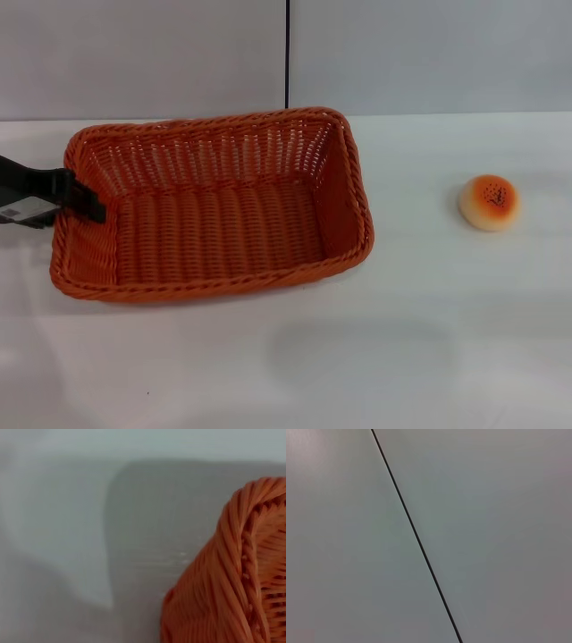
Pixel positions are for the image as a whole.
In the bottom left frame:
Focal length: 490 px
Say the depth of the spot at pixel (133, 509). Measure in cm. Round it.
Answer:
26 cm
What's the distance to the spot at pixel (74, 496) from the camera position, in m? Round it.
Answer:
0.25 m
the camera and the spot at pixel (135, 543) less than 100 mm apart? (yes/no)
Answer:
No
